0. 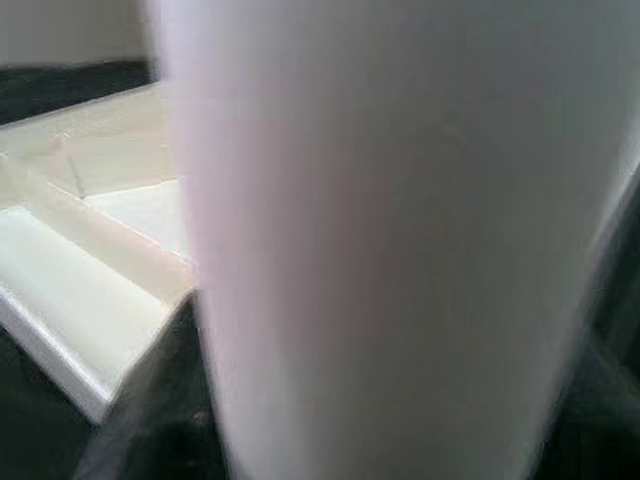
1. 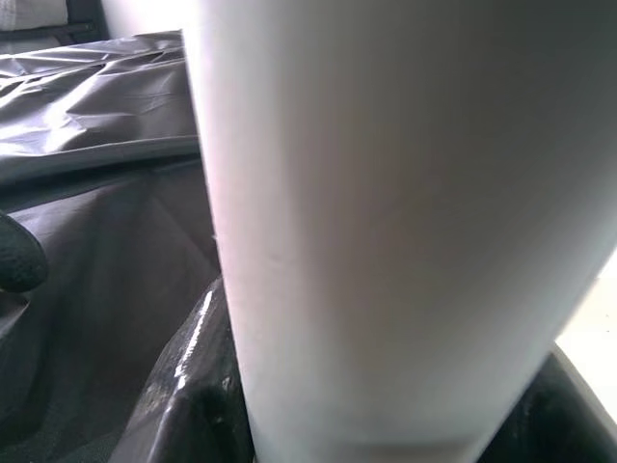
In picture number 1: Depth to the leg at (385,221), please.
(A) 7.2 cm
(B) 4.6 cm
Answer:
B
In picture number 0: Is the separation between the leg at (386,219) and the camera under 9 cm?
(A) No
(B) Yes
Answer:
B
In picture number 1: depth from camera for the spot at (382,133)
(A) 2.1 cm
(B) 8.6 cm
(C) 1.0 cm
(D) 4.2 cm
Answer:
D
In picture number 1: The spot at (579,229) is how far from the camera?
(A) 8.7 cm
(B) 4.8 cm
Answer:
B
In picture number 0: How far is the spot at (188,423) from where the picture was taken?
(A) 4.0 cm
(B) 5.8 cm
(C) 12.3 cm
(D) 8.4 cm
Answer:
B
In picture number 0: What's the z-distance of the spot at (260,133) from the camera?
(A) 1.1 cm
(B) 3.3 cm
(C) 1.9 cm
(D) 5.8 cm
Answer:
D
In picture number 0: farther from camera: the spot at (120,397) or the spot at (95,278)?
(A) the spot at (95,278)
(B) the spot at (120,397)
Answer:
A
